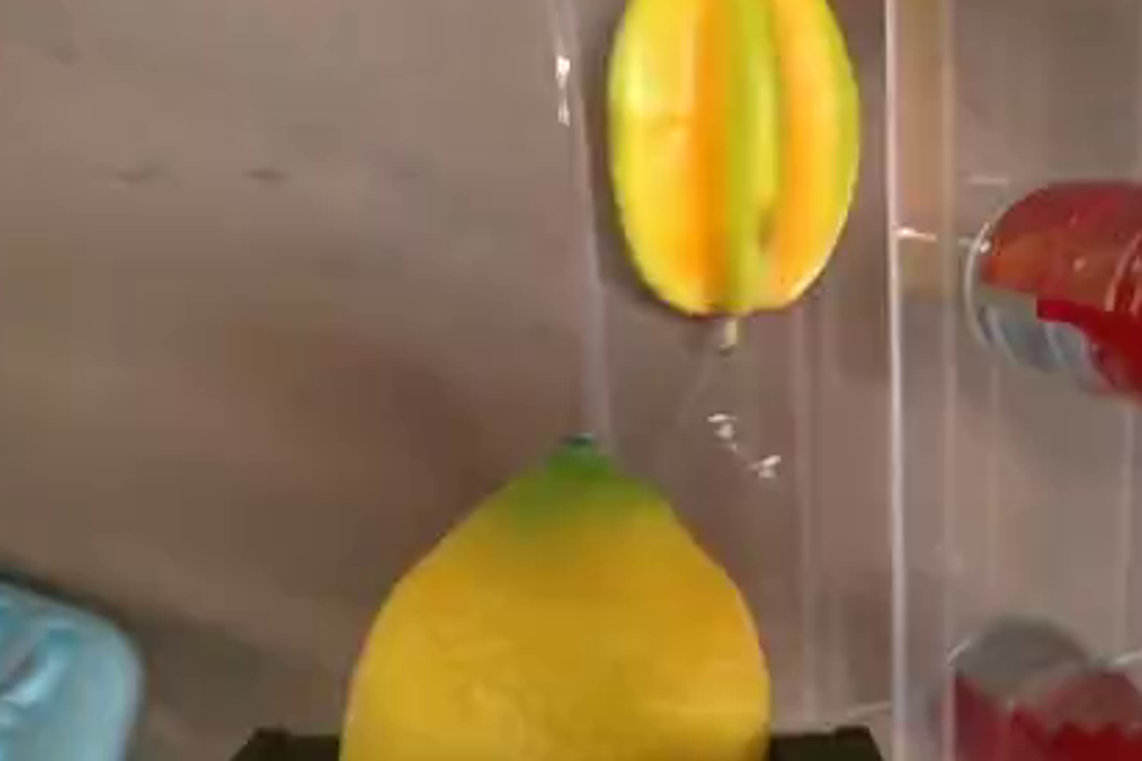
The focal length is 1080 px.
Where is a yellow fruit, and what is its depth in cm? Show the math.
Position in the image: (732, 98)
Edges: (609, 122), (857, 122)
Span in the image = 857 - 609 = 248 px
Physical span: about 6.9 cm
Depth = focal length * physical span / span in the image = 1080 * 6.9 / 248 = 30.0 cm
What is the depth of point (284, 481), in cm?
33.7
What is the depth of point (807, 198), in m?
0.297
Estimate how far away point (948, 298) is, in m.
0.371
